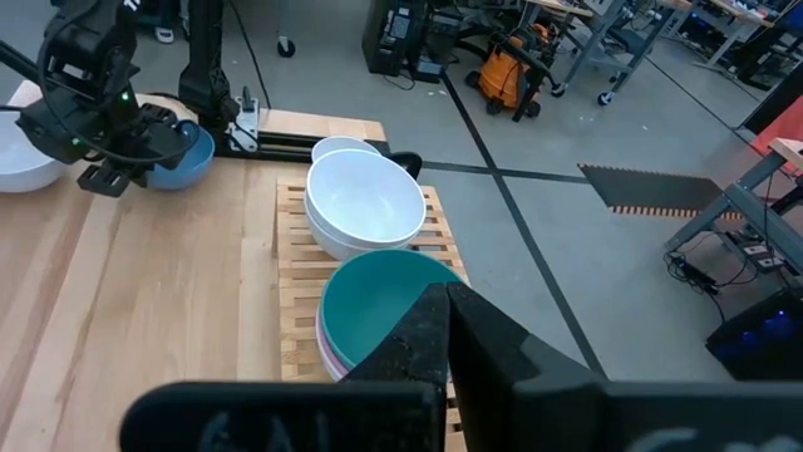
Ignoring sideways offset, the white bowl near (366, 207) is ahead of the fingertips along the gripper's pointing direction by 420 mm.
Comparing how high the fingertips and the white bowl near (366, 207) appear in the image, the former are lower.
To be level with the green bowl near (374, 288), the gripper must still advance 279 mm.
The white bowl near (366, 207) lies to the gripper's left.
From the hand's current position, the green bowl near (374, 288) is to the left.
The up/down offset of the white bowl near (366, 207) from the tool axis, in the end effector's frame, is 106 mm down.
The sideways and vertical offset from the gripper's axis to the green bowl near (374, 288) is 40 mm to the left and 148 mm down.
